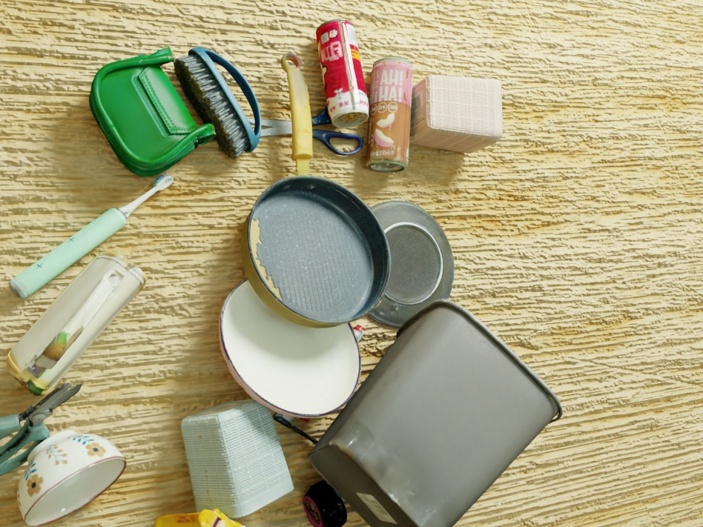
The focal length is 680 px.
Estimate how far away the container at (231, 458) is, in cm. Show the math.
Edge pixels: (215, 406), (249, 514)
Physical span across the line of sight: about 13.1 cm
Apparent span = sqrt((249 - 215)^2 + (514 - 406)^2) = 113 px
Distance from the camera = focal length * physical span / apparent span = 680 * 13.1 / 113 = 78.8 cm
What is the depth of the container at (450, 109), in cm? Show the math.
Edge pixels: (410, 115), (502, 115)
Physical span across the line of sight: about 12.8 cm
Apparent span = 502 - 410 = 92 px
Distance from the camera = focal length * physical span / apparent span = 680 * 12.8 / 92 = 94.6 cm
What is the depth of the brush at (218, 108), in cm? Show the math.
Edge pixels: (191, 49), (255, 147)
Physical span across the line of sight: about 14.6 cm
Apparent span = sqrt((255 - 191)^2 + (147 - 49)^2) = 117 px
Distance from the camera = focal length * physical span / apparent span = 680 * 14.6 / 117 = 84.9 cm
